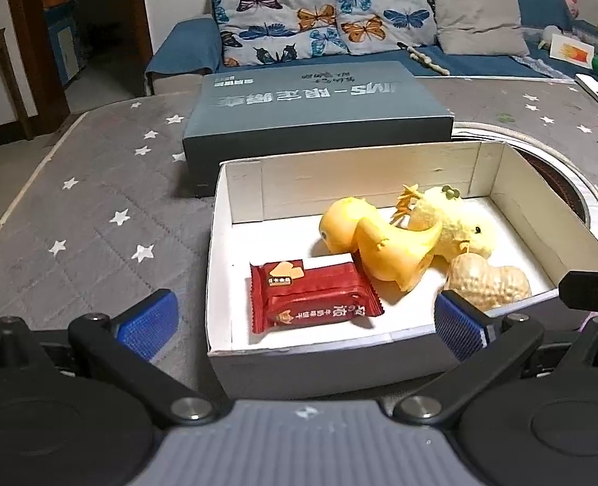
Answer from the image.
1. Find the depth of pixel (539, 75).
Close to 1502 millimetres.
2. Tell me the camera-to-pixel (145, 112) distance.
About 580 millimetres from the camera.
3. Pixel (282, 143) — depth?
Pixel (282, 143) sits about 369 millimetres away.
